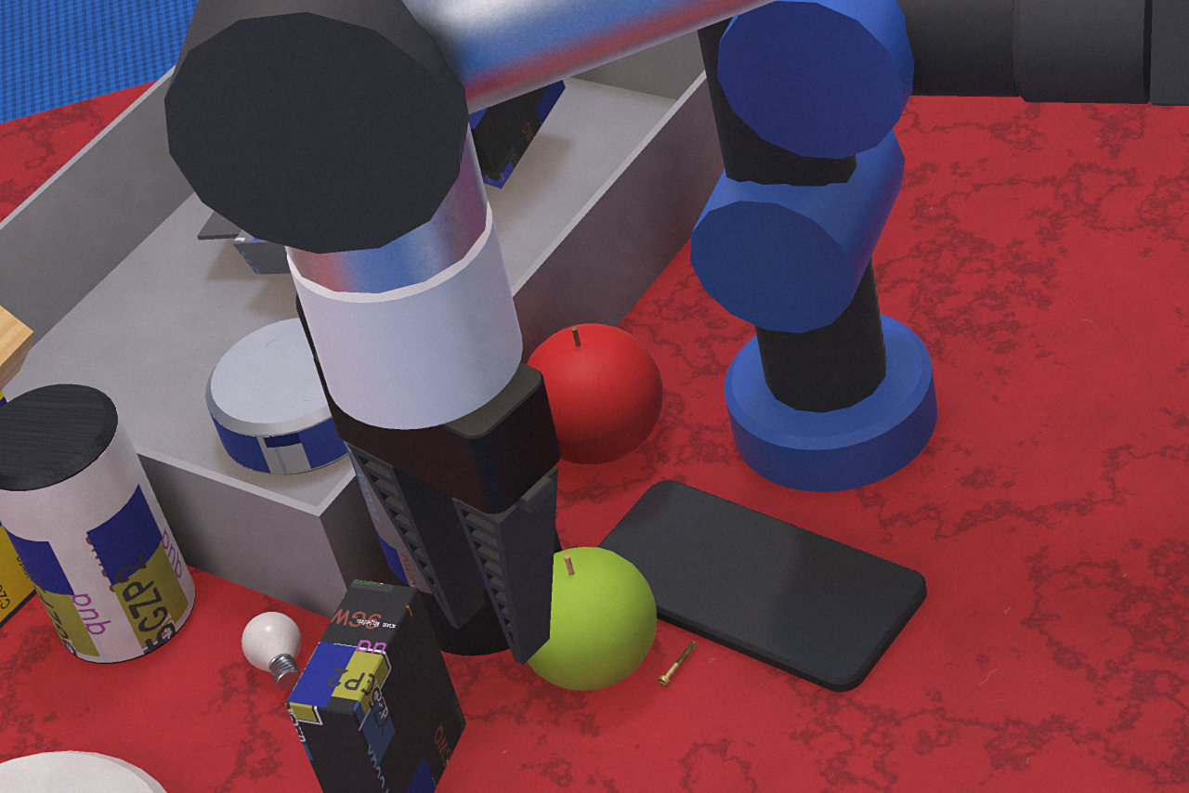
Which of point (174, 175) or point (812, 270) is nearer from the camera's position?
point (812, 270)

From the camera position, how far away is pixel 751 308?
1.03 metres

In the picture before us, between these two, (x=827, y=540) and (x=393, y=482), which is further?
(x=827, y=540)

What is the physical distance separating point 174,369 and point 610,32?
0.62m

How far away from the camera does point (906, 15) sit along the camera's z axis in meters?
0.88

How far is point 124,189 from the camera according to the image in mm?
1308

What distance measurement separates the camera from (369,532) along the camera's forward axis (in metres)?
1.06

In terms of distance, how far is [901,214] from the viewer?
1.23 meters

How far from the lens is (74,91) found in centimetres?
319.4

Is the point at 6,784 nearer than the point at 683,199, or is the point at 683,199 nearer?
the point at 6,784

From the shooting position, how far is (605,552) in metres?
1.01

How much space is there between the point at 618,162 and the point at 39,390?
0.38 m

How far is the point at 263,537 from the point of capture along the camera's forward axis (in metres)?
1.07

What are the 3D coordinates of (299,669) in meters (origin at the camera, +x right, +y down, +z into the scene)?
(-0.133, 0.123, 1.070)

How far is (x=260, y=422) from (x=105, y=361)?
0.15 meters

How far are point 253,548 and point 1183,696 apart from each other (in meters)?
0.42

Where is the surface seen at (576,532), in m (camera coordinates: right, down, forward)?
(-0.008, 0.063, 1.100)

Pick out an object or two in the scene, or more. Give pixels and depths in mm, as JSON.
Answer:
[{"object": "box", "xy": [377, 696], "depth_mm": 943}]
